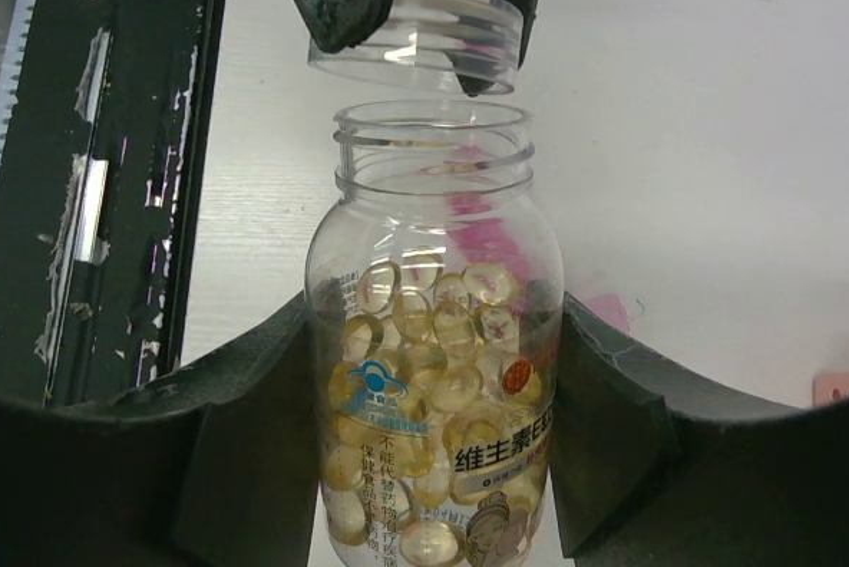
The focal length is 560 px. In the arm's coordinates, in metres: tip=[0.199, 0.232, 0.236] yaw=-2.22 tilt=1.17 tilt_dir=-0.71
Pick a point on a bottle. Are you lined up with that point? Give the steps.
Bottle: pixel (435, 273)
Spot straight below the gripper: (436, 287)
Offset right in the picture ≈ -0.007 m
Offset up in the picture ≈ -0.006 m, after correcting for the viewing angle (in raw pixels, the point is above the landing spot)
Picture right, in the arm's axes = (cos(yaw), sin(yaw)) = (cos(-2.22), sin(-2.22)) = (-0.605, -0.797)
Picture up, in the arm's axes = (-sin(yaw), cos(yaw)) = (0.797, -0.605)
Move = offset right · picture right + offset up · picture up = -0.007 · (-0.605, -0.797) + (-0.006) · (0.797, -0.605) = (-0.001, 0.009) m
New position = tip + move = (0.199, 0.232) + (-0.001, 0.009) = (0.198, 0.241) m
Length of the move = √((-0.001)² + 0.009²) = 0.009 m
Lined up (within 0.02 m)? 0.009 < 0.02, so yes
